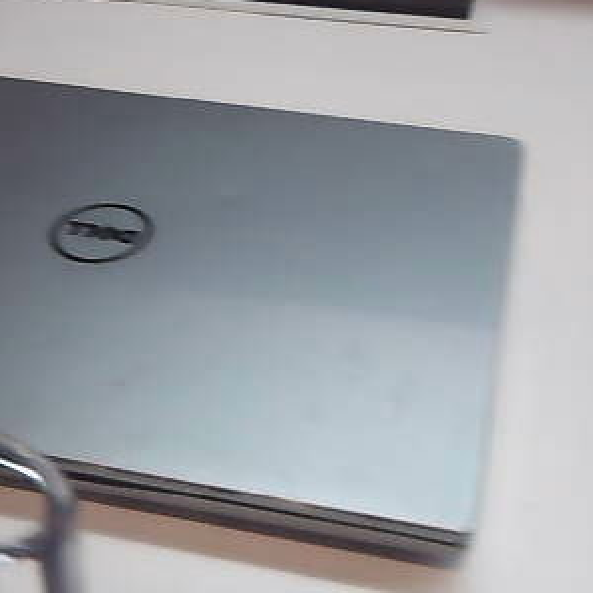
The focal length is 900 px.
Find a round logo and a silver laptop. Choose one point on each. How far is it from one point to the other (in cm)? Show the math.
Round logo: pixel (96, 233), depth ~ 36.2 cm
Silver laptop: pixel (229, 309), depth ~ 32.9 cm
Difference in the image plane ~ 6.4 cm
Depth difference = 36.2 - 32.9 = 3.3 cm
Straight-line distance = sqrt(difference in the image plane**2 + depth difference**2) = sqrt(6.4**2 + 3.3**2) = 7.2 cm
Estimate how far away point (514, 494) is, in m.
0.29
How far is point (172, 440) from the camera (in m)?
0.28
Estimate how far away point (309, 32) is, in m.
0.55
